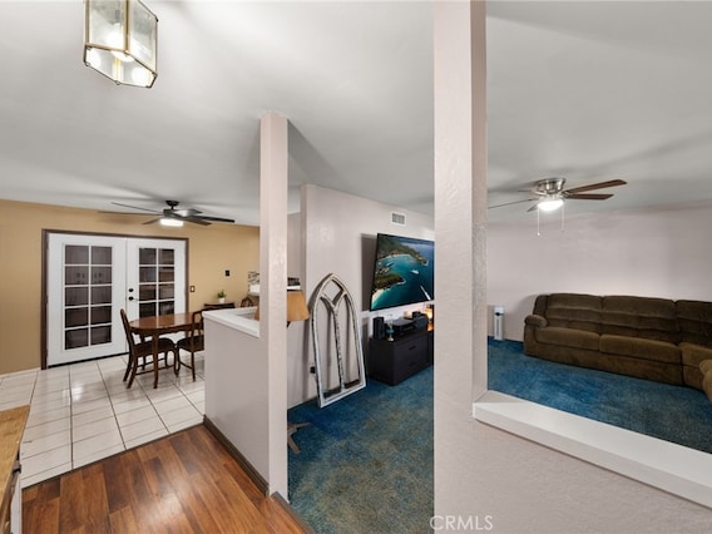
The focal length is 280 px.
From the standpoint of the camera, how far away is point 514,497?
2.39 feet

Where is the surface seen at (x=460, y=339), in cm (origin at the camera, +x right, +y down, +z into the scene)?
(31, 21, 82)

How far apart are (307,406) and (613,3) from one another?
3.44 metres

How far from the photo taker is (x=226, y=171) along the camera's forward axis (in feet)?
8.82

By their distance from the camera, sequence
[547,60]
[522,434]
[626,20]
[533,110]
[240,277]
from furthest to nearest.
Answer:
[240,277]
[533,110]
[547,60]
[626,20]
[522,434]

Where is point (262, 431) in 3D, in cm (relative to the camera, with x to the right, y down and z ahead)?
(-59, 105, 177)

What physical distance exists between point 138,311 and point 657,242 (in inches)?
320

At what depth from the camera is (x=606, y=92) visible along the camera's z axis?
58.7 inches

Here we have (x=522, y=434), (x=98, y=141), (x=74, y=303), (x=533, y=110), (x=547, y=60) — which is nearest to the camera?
(x=522, y=434)

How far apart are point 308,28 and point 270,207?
0.91 metres

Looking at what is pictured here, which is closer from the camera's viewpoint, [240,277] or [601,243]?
[601,243]

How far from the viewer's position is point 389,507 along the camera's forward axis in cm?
173

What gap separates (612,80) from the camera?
1.41 m

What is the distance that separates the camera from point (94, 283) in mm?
4293

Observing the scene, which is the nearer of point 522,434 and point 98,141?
point 522,434

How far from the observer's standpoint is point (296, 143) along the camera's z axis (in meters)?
2.12

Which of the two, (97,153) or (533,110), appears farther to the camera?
(97,153)

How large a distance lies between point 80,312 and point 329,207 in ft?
13.7

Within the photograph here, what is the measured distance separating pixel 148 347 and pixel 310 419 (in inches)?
90.6

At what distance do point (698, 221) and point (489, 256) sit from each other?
2748mm

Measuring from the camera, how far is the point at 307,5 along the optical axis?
1.00 metres

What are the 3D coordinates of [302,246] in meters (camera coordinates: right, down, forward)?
(-0.58, -0.22, 3.04)

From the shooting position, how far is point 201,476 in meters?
1.92
